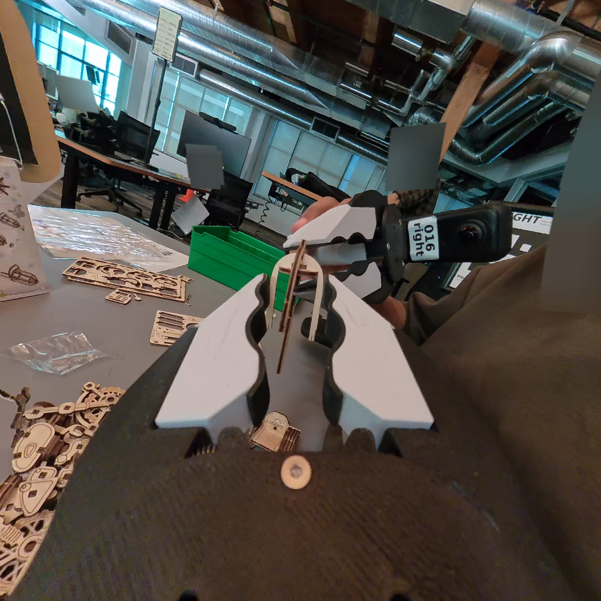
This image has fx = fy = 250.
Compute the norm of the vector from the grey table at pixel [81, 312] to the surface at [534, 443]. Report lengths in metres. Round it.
It's about 0.49 m.
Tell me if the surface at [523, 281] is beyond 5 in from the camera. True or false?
true
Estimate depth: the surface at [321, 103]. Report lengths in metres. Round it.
Approximately 4.58 m.
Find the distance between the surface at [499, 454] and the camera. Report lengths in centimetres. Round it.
About 6 cm.
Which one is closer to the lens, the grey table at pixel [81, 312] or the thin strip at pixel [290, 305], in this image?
Looks like the thin strip.
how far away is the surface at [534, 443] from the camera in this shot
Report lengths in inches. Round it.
Roughly 7 in from the viewpoint.
